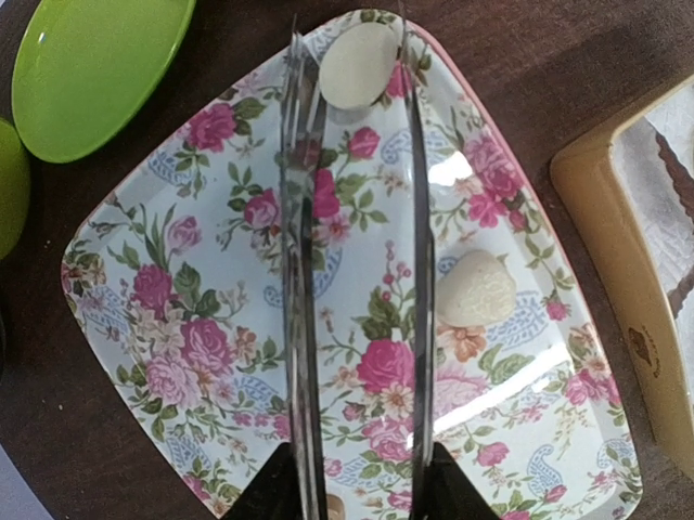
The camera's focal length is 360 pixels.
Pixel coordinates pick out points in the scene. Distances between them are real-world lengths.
How far are the spot at pixel (247, 59) and the spot at pixel (647, 80) from each other?
199 millimetres
Seen from the camera, which is farther off, the spot at pixel (398, 334) or the spot at pixel (64, 454)?
The spot at pixel (64, 454)
What distance separates the spot at pixel (247, 59) from the camera?
148 millimetres
Depth reading at the spot at pixel (350, 495)?
165 millimetres
300 millimetres — is the spot at pixel (205, 241) closer than that to the camera?
Yes
